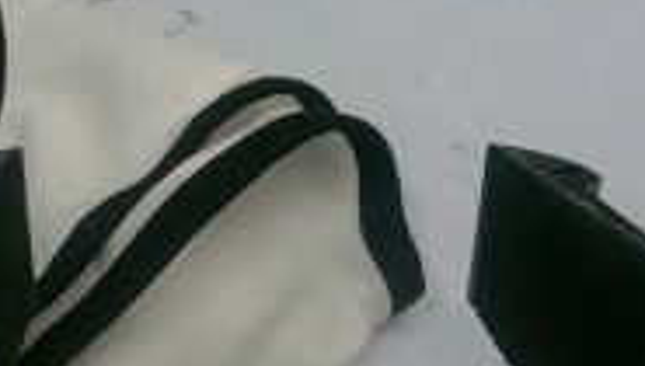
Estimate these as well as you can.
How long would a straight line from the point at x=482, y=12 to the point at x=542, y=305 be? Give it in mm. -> 156 millimetres
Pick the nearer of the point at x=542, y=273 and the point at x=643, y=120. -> the point at x=542, y=273
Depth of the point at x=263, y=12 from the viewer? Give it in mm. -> 236 millimetres
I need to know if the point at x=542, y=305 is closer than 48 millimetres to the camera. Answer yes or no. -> no
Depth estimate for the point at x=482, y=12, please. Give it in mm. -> 236 millimetres
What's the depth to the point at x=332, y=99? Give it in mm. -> 208 millimetres
